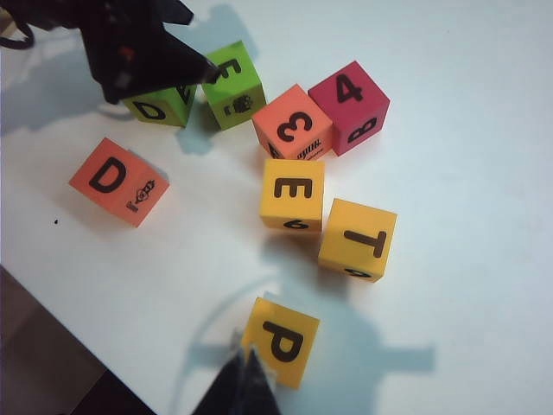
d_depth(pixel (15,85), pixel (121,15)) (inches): 9.1
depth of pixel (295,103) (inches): 13.5
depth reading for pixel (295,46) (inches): 16.6
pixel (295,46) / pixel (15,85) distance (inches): 12.4
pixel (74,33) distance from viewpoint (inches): 17.8
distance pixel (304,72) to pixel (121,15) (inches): 9.2
